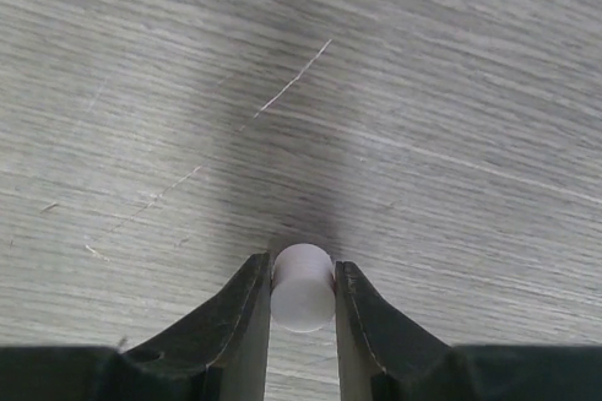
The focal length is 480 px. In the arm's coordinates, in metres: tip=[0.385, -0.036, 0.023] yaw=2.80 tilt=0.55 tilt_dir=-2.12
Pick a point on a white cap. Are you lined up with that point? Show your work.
White cap: pixel (302, 294)
Where the gripper would land: (301, 273)
Gap right in the image ~ -0.002 m
Gap up in the image ~ -0.002 m
Image right, in the arm's axes = (cos(yaw), sin(yaw)) = (cos(2.80), sin(2.80)) = (-0.942, 0.335)
Image up, in the arm's axes = (-sin(yaw), cos(yaw)) = (-0.335, -0.942)
Move = gap right * image right + gap up * image up = -0.002 * (-0.942, 0.335) + (-0.002) * (-0.335, -0.942) = (0.003, 0.001) m
New position = tip + move = (0.385, -0.036) + (0.003, 0.001) = (0.388, -0.035) m
Distance to move = sqrt(0.003**2 + 0.001**2) = 0.003 m
Lined up (within 0.02 m)? 0.003 < 0.02, so yes
